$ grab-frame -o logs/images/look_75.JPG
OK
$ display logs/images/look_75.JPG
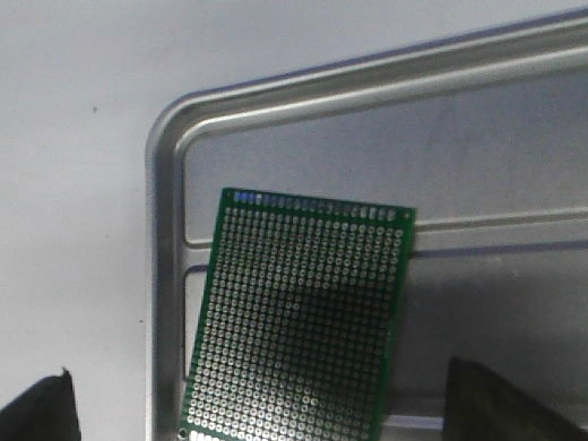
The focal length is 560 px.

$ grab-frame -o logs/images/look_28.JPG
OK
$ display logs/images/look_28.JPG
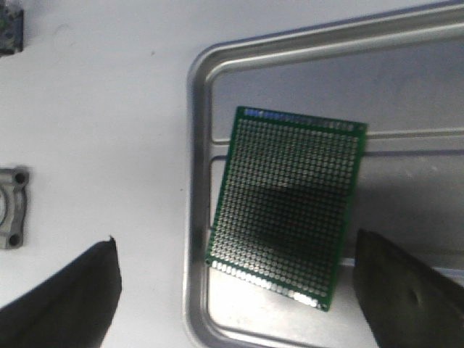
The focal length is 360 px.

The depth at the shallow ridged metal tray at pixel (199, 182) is 0.179 m.
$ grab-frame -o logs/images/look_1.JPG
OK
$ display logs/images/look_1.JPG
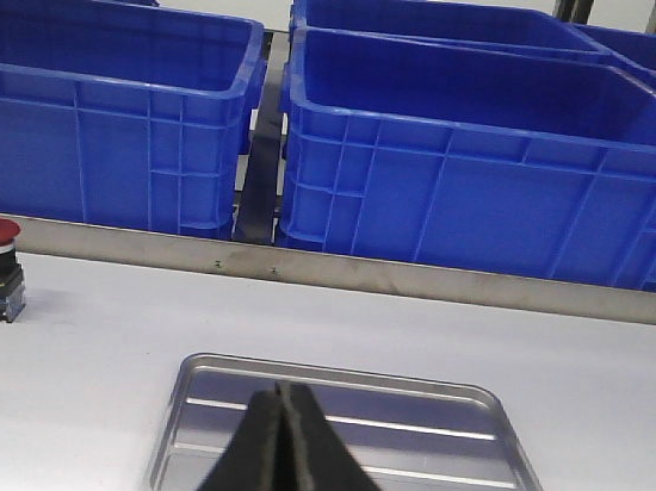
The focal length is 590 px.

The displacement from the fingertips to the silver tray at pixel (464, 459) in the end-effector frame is 0.122 m right, 0.180 m down and 0.223 m forward.
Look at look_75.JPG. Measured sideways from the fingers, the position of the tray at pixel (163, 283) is 0.032 m left.
